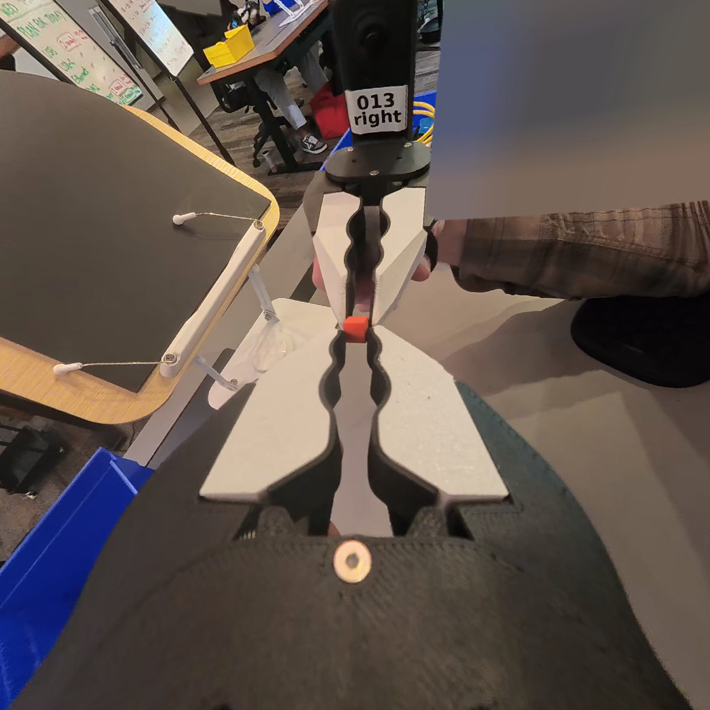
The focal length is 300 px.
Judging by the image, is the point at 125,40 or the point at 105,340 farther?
the point at 125,40

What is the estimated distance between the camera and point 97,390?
0.278m

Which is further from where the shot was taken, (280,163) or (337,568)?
(280,163)

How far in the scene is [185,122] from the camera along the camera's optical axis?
4.197 m

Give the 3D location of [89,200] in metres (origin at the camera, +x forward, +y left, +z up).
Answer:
(0.318, 0.283, 0.165)

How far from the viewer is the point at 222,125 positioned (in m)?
3.871

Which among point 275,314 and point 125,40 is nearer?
point 275,314

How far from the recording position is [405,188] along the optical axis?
0.604 feet

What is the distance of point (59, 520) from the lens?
0.364m

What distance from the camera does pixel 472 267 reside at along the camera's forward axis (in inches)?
11.74

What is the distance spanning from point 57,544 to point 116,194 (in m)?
0.426

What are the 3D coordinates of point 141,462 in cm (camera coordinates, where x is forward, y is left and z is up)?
(48.0, 34.4, -17.3)

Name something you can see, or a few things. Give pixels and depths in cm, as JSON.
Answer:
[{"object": "smooth grey tabletop", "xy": [576, 422], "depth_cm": 30.4}]

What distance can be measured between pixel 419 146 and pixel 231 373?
42.8 centimetres

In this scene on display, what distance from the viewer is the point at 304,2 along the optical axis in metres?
2.071

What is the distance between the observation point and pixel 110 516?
406mm

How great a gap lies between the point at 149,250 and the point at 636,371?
1.722 feet

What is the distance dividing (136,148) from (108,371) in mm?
270
